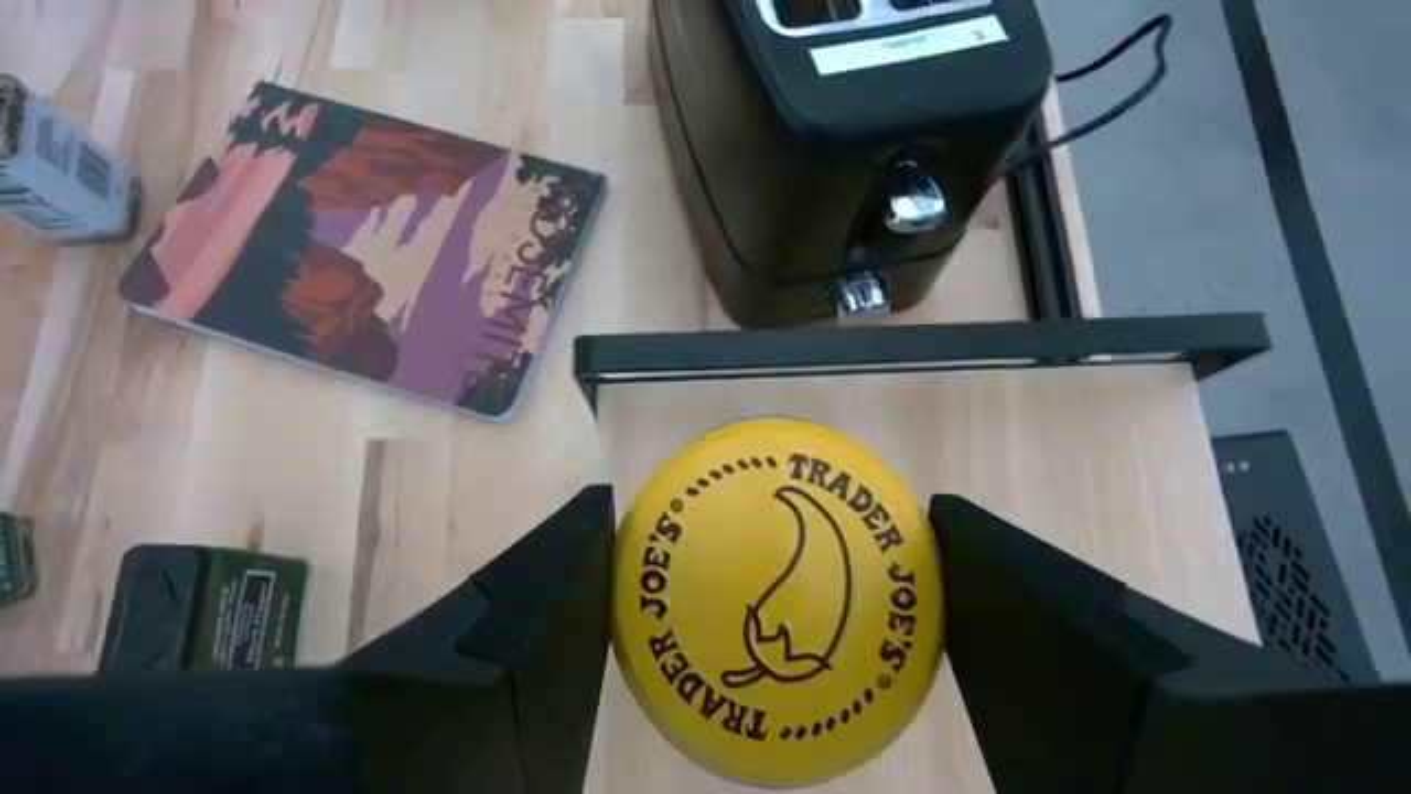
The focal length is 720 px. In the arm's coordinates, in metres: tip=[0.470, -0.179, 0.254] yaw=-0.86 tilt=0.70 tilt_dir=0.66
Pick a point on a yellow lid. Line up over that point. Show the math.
Yellow lid: at (777, 601)
Spot straight below the gripper: (778, 523)
Error right in the picture ~ -0.002 m
Error up in the picture ~ -0.013 m
Picture right, in the arm's axes = (cos(yaw), sin(yaw)) = (cos(-0.86), sin(-0.86)) = (0.652, -0.758)
Picture up, in the arm's axes = (-sin(yaw), cos(yaw)) = (0.758, 0.652)
Move = error right * picture right + error up * picture up = -0.002 * (0.652, -0.758) + (-0.013) * (0.758, 0.652) = (-0.011, -0.007) m
Target = tip + move = (0.470, -0.179) + (-0.011, -0.007) = (0.459, -0.186) m
Distance to move = sqrt((-0.011)**2 + (-0.007)**2) = 0.013 m
Lined up to begin with (within 0.02 m)? 0.013 < 0.02, so yes
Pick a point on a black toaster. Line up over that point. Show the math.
Black toaster: at (849, 133)
Spot straight below the gripper: (778, 523)
Error right in the picture ~ 0.042 m
Error up in the picture ~ 0.153 m
Picture right, in the arm's axes = (cos(yaw), sin(yaw)) = (cos(-0.86), sin(-0.86)) = (0.652, -0.758)
Picture up, in the arm's axes = (-sin(yaw), cos(yaw)) = (0.758, 0.652)
Move = error right * picture right + error up * picture up = 0.042 * (0.652, -0.758) + 0.153 * (0.758, 0.652) = (0.143, 0.068) m
Target = tip + move = (0.470, -0.179) + (0.143, 0.068) = (0.613, -0.111) m
Distance to move = sqrt(0.143**2 + 0.068**2) = 0.158 m
Lined up to begin with (within 0.02 m)? 0.158 >= 0.02, so no
